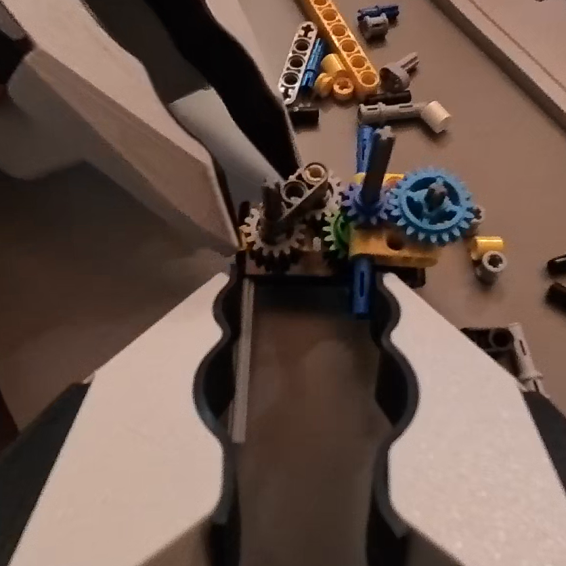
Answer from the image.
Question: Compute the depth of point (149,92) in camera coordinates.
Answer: 13 centimeters

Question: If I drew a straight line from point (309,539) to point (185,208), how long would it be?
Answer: 9 centimeters

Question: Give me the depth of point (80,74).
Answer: 12 centimeters

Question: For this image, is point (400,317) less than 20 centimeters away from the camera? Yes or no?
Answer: yes

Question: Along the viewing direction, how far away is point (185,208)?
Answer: 14 centimeters

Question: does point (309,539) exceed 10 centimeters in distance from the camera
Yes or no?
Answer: yes

